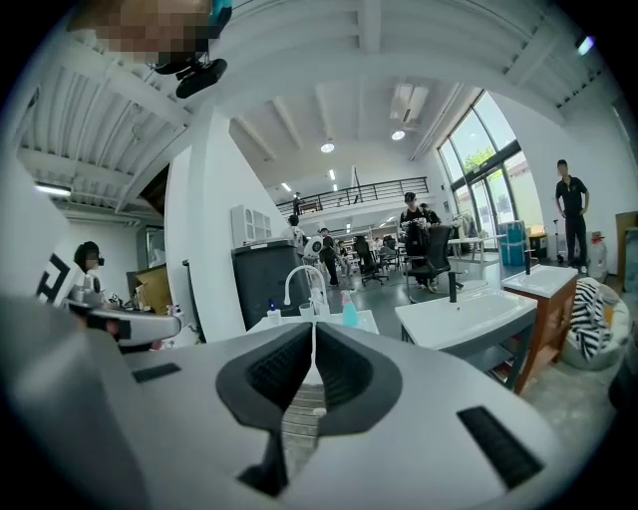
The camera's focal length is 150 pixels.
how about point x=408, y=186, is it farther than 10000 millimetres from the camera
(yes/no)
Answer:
no
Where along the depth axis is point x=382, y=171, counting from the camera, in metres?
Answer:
About 5.708 metres from the camera.
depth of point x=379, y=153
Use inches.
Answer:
About 217.0 inches from the camera.
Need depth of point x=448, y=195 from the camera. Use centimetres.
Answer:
About 434.2 centimetres from the camera.
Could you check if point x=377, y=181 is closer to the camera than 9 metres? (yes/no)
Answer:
yes
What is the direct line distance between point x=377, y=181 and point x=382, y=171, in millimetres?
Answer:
The distance is about 497 millimetres.
